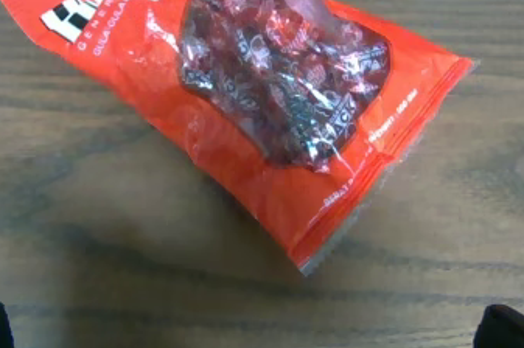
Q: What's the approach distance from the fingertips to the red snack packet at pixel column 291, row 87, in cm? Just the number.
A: 10.0
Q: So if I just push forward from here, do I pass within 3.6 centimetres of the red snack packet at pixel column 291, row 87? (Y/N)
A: Y
